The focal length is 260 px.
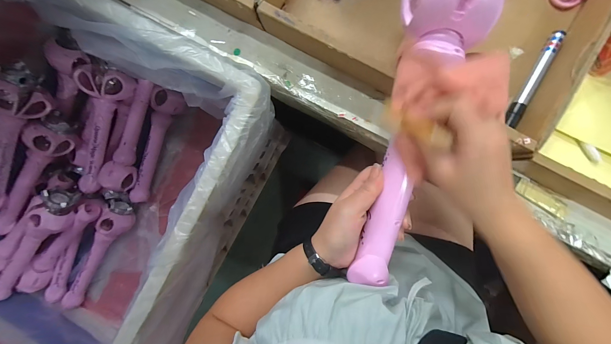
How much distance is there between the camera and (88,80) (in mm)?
591

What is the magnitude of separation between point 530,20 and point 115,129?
33.65 inches

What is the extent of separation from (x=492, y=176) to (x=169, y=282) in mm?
395

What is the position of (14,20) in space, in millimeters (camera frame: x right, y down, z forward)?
(-577, -301, 518)

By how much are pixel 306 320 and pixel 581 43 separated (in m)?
0.41

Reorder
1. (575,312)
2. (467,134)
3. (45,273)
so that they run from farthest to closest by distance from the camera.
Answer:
(45,273) > (575,312) > (467,134)

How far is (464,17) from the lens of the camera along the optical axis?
22.2 cm

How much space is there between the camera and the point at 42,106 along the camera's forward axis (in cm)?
58.5

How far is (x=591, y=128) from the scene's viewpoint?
317 millimetres

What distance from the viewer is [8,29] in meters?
0.51

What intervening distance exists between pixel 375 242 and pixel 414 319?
0.254 feet

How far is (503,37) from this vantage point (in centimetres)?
32.7

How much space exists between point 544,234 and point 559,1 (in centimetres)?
29.2

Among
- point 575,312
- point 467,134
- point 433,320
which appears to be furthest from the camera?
point 433,320

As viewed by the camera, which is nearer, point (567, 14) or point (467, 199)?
point (467, 199)

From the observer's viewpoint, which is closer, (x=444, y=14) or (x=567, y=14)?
(x=444, y=14)

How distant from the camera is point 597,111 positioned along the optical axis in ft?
1.04

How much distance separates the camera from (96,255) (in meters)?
0.72

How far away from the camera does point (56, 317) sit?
2.330ft

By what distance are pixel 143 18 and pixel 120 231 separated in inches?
23.25

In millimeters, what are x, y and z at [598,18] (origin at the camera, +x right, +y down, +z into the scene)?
(313, -164, 279)

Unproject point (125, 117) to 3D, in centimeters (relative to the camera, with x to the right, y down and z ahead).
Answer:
(-47.2, -14.2, 68.4)
